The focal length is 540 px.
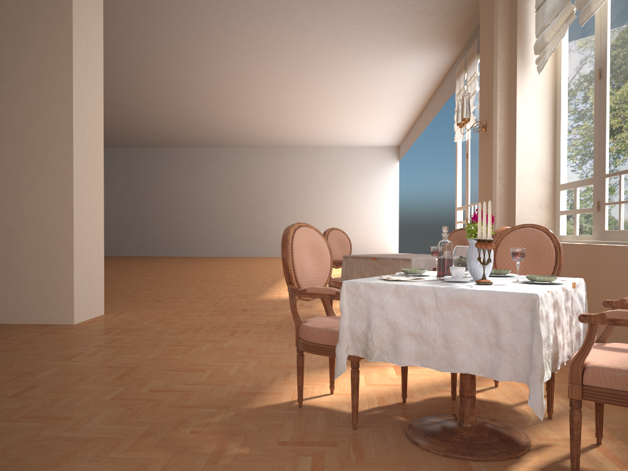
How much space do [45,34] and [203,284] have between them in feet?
16.3

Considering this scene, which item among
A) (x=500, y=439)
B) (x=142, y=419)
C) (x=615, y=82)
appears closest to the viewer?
(x=500, y=439)

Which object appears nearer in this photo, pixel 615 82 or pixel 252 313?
pixel 615 82

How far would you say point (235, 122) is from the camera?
15.5m

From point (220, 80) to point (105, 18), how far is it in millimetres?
3384

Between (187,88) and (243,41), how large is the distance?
3266mm

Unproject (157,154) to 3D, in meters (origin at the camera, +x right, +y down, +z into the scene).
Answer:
(-5.75, -3.20, 19.94)

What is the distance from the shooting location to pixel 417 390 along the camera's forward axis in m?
3.02

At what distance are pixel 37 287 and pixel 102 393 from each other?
106 inches

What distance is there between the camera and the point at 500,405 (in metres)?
2.76

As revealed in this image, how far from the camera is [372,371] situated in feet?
11.3

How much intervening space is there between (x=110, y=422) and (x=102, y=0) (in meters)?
4.86

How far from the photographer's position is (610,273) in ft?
11.9

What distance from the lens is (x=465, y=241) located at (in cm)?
539

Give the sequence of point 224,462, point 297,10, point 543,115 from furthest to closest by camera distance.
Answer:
point 297,10 > point 543,115 > point 224,462

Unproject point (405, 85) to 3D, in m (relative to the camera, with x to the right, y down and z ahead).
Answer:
(1.93, -3.31, 11.50)

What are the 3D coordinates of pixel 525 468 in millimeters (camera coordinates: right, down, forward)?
(790, 843, 2028)

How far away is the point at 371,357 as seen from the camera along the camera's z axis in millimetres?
2143

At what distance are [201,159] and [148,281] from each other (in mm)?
10891

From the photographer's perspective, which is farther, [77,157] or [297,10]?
[297,10]

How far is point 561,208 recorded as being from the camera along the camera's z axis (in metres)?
4.83

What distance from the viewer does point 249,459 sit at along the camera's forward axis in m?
2.10

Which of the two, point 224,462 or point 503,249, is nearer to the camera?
point 224,462
